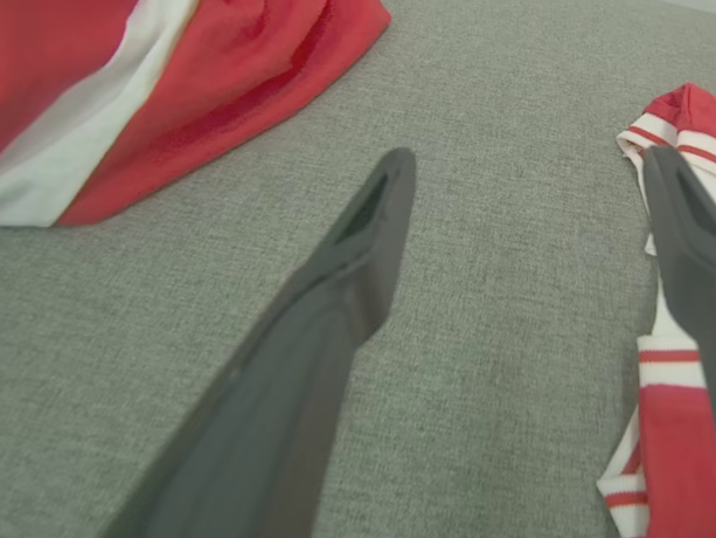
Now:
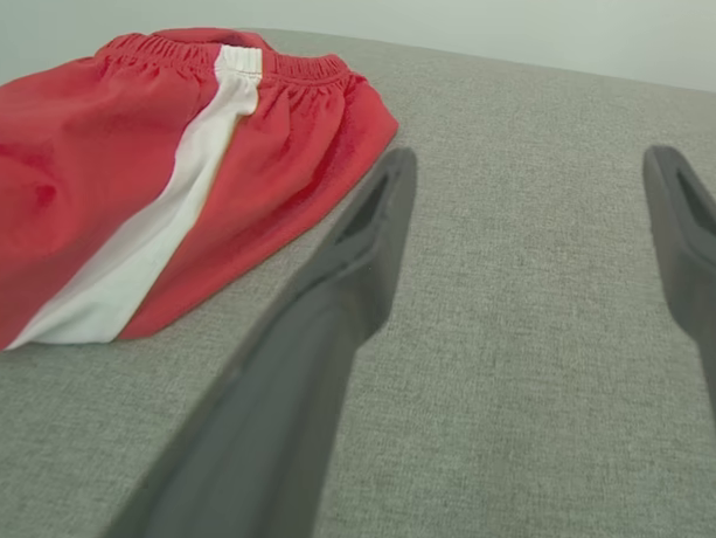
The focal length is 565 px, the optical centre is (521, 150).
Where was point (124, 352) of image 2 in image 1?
[65, 239]
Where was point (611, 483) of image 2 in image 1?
[606, 415]
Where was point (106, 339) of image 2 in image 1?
[45, 224]
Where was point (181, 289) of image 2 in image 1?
[132, 174]
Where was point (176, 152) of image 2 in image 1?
[129, 18]
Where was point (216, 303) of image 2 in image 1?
[174, 193]
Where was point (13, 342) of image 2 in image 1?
out of view
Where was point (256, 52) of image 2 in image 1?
out of view
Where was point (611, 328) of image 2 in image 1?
[615, 250]
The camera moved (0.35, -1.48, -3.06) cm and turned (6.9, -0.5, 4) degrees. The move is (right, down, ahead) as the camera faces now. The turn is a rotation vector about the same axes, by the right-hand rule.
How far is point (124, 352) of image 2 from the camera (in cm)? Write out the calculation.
In image 1: (65, 239)
Lens distortion: too large to triangulate
Depth ≈ 21.4 cm
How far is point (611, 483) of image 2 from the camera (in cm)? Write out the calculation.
In image 1: (606, 415)
Lens distortion: small
With the camera's turn undone = (606, 415) rotated by (-6.9, 0.5, -4) degrees = (639, 496)
Disparity in x = 639 - 611 = 28 px
Pixels from centre = 639 - 521 = 118 px
Depth = (focal length · move right - pixels from centre · move ahead) / disparity = (565 · 0.35 - 118 · (-3.06)) / 28 = (197.75 - (-361.08)) / 28 = 558.83 / 28 = 20.0 cm
